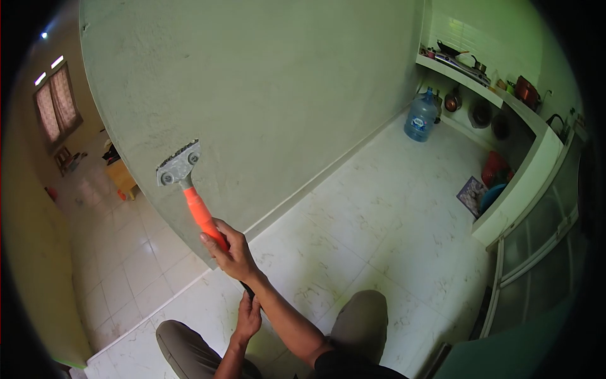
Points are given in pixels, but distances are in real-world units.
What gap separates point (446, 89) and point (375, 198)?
1965mm

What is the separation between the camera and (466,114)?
1653 mm

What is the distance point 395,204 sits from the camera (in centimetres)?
106.4

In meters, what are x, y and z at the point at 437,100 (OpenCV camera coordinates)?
(1.768, -1.110, 1.758)

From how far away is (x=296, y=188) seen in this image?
99.8cm

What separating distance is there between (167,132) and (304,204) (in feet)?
2.660

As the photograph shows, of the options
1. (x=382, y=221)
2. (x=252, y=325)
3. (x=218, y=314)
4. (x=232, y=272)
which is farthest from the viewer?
(x=382, y=221)

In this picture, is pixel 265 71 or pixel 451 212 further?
pixel 451 212

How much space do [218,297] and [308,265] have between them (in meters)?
0.434

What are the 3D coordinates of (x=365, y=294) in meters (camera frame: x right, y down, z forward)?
(0.159, 0.241, 0.383)

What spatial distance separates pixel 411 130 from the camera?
1499 mm

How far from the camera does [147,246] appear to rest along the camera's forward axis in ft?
3.192

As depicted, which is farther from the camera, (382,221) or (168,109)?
(382,221)

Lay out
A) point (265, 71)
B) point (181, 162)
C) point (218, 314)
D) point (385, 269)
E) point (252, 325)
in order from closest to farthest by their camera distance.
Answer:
point (181, 162)
point (252, 325)
point (265, 71)
point (218, 314)
point (385, 269)

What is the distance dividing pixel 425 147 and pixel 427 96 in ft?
1.589

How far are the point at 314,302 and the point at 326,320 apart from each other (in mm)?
93

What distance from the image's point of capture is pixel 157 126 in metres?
0.327

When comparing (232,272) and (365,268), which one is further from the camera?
(365,268)

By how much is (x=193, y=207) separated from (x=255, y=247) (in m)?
0.605

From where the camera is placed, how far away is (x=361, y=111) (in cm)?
106.2

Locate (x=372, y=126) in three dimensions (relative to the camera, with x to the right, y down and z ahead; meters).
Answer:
(0.619, -0.516, 1.437)

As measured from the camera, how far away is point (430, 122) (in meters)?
1.406

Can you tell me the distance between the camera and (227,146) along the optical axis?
522mm
